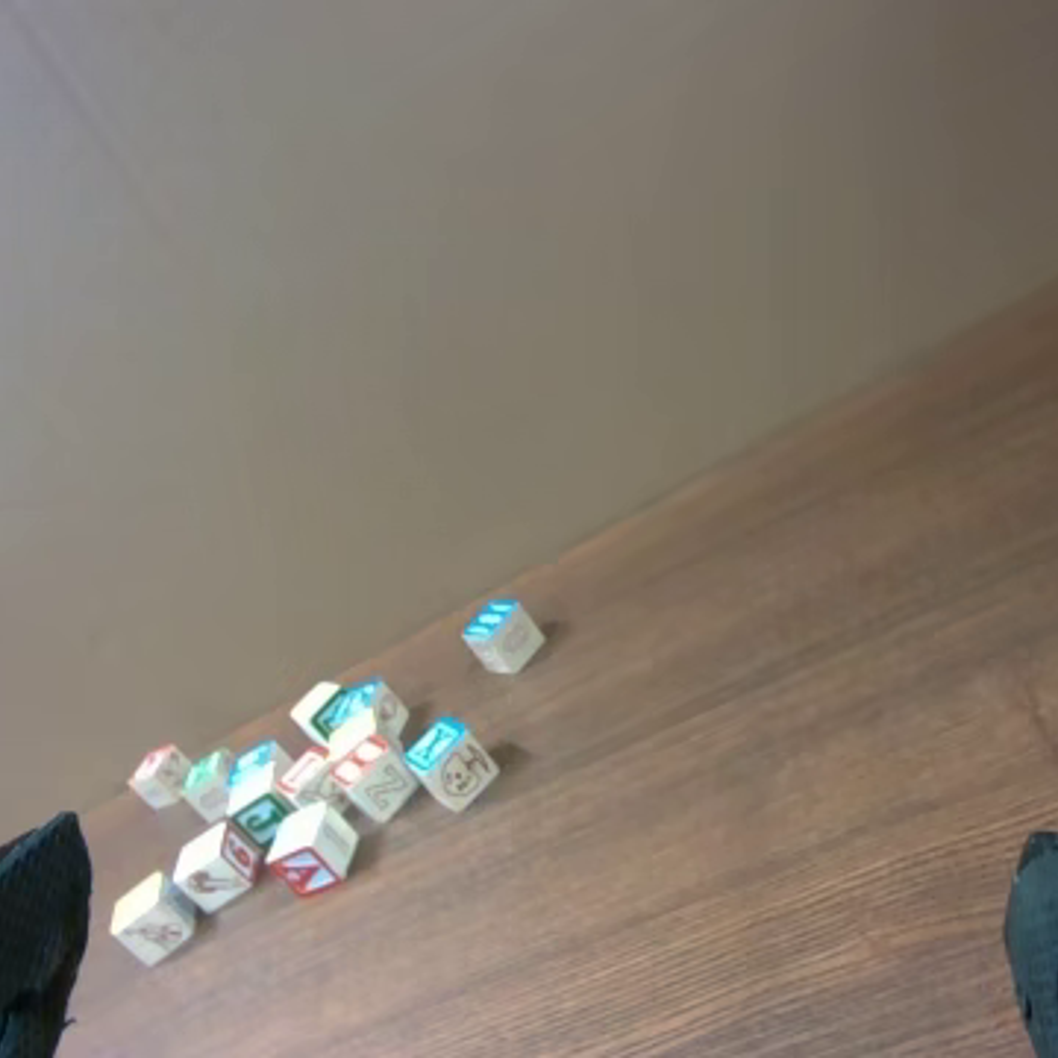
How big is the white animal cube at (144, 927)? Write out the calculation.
Real size ~ 3.8 cm
Edge pixels: (126, 946), (178, 894)
Size in pixels = sqrt((178 - 126)**2 + (946 - 894)**2) = 74 px
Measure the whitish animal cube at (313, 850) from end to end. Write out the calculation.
Real size ~ 3.9 cm
Edge pixels: (286, 878), (344, 820)
Size in pixels = sqrt((344 - 286)**2 + (878 - 820)**2) = 82 px
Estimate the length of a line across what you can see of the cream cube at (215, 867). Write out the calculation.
Real size ~ 4.2 cm
Edge pixels: (187, 892), (249, 839)
Size in pixels = sqrt((249 - 187)**2 + (892 - 839)**2) = 82 px
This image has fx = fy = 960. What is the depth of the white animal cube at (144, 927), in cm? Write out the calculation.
Depth = focal length * real size / size in pixels = 960 * 3.8 / 74 = 49.3 cm
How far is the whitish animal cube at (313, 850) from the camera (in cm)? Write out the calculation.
Depth = focal length * real size / size in pixels = 960 * 3.9 / 82 = 45.7 cm
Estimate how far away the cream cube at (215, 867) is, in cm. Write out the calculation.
Depth = focal length * real size / size in pixels = 960 * 4.2 / 82 = 49.2 cm
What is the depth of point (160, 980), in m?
0.494
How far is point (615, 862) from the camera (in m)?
0.375
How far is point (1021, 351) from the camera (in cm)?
52.0
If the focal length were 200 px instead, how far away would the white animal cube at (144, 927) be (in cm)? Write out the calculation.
Depth = focal length * real size / size in pixels = 200 * 3.8 / 74 = 10.3 cm
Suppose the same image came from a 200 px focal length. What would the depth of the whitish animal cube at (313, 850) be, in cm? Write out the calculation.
Depth = focal length * real size / size in pixels = 200 * 3.9 / 82 = 9.5 cm
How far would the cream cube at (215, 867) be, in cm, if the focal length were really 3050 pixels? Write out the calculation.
Depth = focal length * real size / size in pixels = 3050 * 4.2 / 82 = 156.2 cm
